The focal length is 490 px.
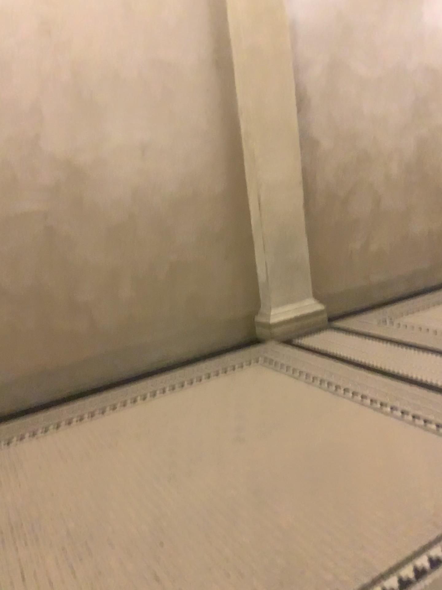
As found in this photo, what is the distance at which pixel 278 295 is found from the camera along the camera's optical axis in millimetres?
4910

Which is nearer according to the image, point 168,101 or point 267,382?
point 267,382

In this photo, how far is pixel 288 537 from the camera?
194 centimetres

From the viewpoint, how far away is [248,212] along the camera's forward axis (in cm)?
472

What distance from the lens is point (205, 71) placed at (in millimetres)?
4391

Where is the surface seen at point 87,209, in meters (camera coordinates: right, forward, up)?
(-1.09, 4.01, 0.65)

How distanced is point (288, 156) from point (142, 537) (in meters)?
3.64

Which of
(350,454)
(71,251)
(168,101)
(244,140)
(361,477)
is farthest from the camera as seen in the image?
(244,140)

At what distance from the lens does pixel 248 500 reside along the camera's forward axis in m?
2.20

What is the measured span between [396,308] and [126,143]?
307 centimetres

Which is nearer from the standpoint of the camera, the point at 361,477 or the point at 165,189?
the point at 361,477

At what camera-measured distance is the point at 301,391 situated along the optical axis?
333 cm

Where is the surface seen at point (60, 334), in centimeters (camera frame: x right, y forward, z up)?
(-131, 401, -37)

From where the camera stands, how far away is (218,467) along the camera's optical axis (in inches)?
98.3

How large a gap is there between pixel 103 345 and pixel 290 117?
2734mm

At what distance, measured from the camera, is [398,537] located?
1869mm

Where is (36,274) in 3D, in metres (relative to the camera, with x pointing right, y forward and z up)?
(-1.45, 3.86, 0.11)

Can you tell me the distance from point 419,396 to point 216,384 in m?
1.41

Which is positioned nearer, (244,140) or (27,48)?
(27,48)

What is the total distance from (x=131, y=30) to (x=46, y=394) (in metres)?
3.04

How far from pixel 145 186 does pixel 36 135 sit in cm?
94

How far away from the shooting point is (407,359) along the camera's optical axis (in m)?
3.62

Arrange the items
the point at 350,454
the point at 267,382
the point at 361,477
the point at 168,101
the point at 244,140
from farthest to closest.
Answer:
1. the point at 244,140
2. the point at 168,101
3. the point at 267,382
4. the point at 350,454
5. the point at 361,477
